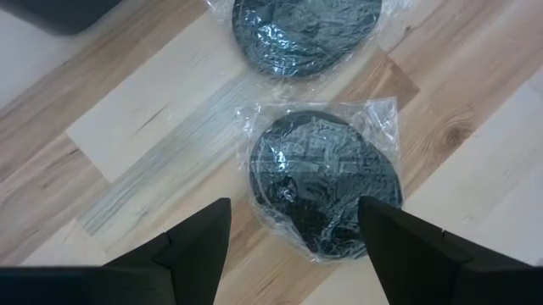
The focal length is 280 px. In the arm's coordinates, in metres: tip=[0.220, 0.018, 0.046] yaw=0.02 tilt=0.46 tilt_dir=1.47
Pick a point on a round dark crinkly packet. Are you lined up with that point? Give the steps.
Round dark crinkly packet: pixel (321, 181)
Where the gripper would land: (285, 196)
Error right in the image ≈ 0.022 m
Error up in the image ≈ 0.009 m
Image right, in the arm's axes = (cos(yaw), sin(yaw)) = (cos(0.02), sin(0.02)) = (1.000, 0.020)
Image up, in the arm's axes = (-sin(yaw), cos(yaw)) = (-0.020, 1.000)
Move = error right · image right + error up · image up = 0.022 · (1.000, 0.020) + 0.009 · (-0.020, 1.000) = (0.022, 0.009) m
Target = tip + move = (0.220, 0.018) + (0.022, 0.009) = (0.242, 0.027) m
Length of the move = √(0.022² + 0.009²) = 0.024 m
Lined up (within 0.02 m)? 0.024 ≥ 0.02, so no
